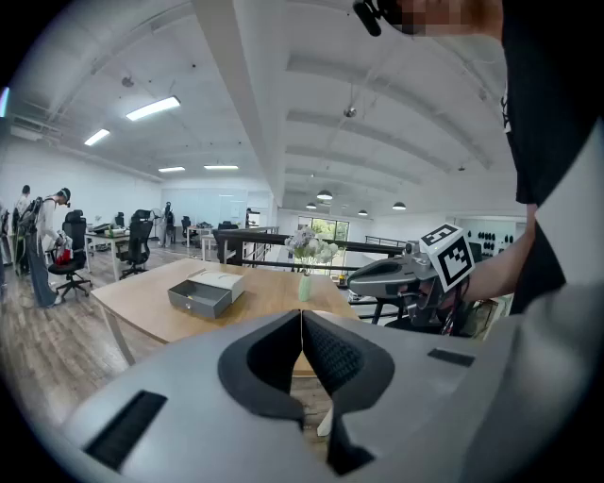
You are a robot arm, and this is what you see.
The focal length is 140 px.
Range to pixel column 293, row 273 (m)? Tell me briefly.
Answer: 1.05m from the camera.
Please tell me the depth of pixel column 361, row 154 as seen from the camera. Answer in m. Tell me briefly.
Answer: About 3.92m.
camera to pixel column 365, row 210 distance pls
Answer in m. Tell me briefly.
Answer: Somewhere near 6.15m.
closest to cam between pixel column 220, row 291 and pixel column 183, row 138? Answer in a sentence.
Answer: The closer one is pixel column 220, row 291.
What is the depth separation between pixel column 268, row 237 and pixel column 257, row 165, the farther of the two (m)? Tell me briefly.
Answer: Approximately 3.59m.
